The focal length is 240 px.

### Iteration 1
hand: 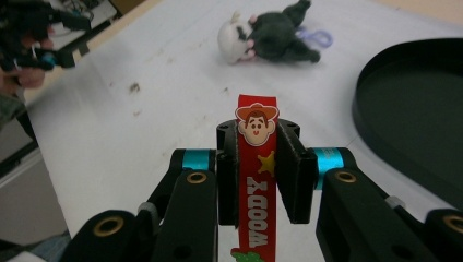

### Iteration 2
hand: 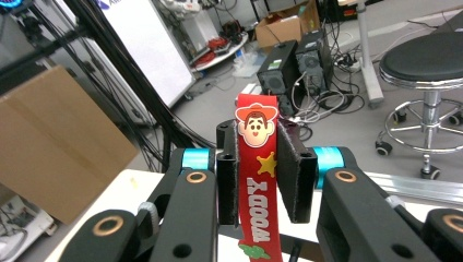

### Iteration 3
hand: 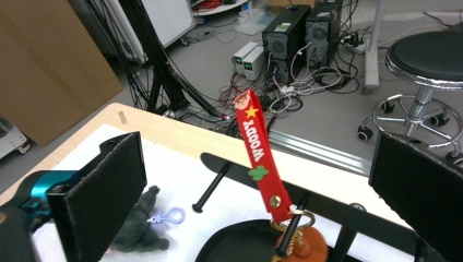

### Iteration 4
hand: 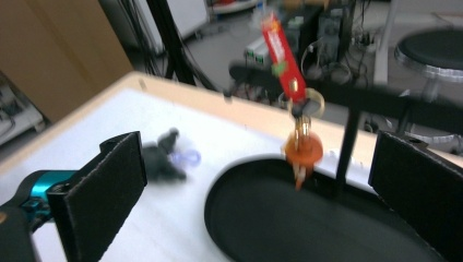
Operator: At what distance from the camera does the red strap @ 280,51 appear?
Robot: 20.2 centimetres
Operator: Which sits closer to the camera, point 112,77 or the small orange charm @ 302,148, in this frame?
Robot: The small orange charm @ 302,148
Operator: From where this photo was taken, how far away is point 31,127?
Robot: 170.6 centimetres
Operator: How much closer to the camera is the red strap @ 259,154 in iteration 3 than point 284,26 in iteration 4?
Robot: 121.5 centimetres
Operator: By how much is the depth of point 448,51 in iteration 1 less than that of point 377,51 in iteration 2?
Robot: 141.7 centimetres
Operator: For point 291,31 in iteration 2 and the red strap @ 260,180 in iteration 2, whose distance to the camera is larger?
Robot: Point 291,31 in iteration 2
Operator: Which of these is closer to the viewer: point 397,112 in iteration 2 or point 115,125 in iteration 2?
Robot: Point 397,112 in iteration 2
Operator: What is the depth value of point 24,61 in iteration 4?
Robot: 145.4 centimetres
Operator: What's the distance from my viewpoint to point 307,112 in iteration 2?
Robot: 150.1 centimetres
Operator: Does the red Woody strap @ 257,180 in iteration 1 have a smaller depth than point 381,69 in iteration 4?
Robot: Yep
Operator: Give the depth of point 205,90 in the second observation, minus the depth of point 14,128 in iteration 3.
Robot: 70.3 centimetres
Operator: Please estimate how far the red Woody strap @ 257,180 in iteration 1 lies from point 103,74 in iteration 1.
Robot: 42.3 centimetres
